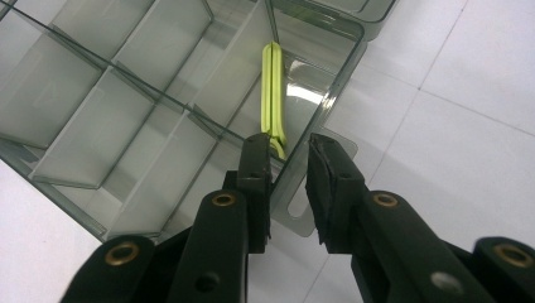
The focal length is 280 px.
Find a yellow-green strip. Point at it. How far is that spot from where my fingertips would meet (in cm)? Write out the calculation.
Where the fingertips would meet: at (288, 167), depth ~ 11.2 cm
Yellow-green strip: at (273, 87), depth ~ 14.0 cm
Ahead = object depth - fingertip depth = 14.0 - 11.2 = 2.8 cm
Right of the fingertips ~ -0.6 cm
Down from the fingertips ~ -3.9 cm
Straight-line distance = sqrt(ahead**2 + right**2 + down**2) = sqrt(2.8**2 + (-0.6)**2 + (-3.9)**2) = 4.8 cm
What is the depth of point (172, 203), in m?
0.14
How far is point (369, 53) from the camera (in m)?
0.15
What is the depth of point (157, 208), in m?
0.13
